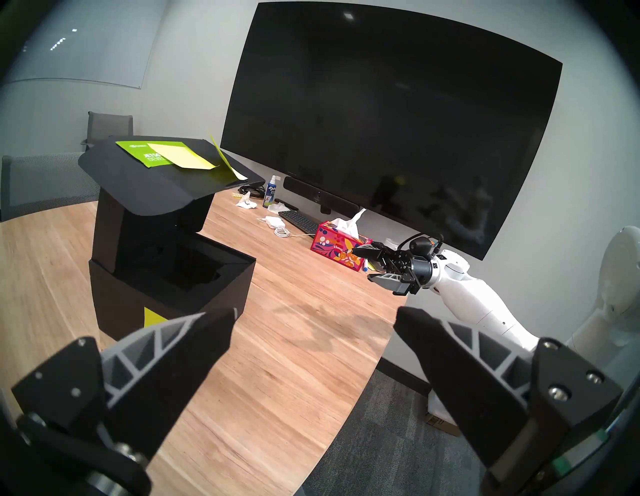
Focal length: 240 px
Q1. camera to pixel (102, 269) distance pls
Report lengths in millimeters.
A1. about 329 mm

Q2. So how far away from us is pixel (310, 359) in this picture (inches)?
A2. about 20.3 in

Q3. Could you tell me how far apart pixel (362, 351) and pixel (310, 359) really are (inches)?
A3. about 5.8 in

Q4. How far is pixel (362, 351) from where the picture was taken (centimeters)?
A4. about 59.1 cm

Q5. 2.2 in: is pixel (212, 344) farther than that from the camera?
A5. yes

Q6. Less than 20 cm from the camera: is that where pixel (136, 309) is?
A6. no

